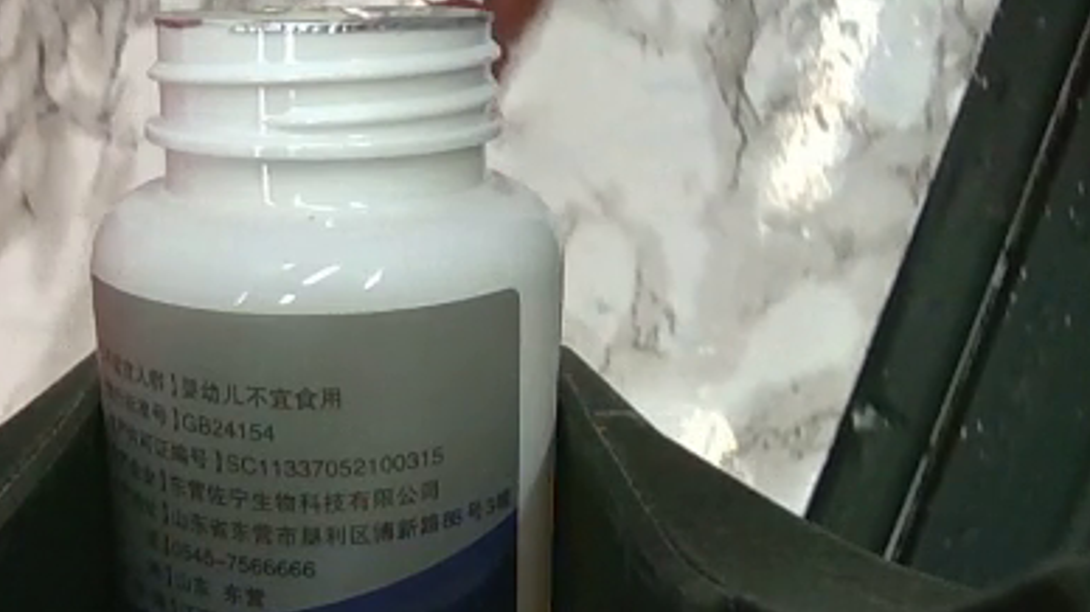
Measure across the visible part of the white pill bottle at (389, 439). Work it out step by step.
True span ≈ 4.4 cm
Endpoints: (110, 439), (552, 439)
Span in pixels = 552 - 110 = 442 px
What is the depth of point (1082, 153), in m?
0.364
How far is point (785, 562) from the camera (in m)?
0.074
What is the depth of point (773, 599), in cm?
6.4
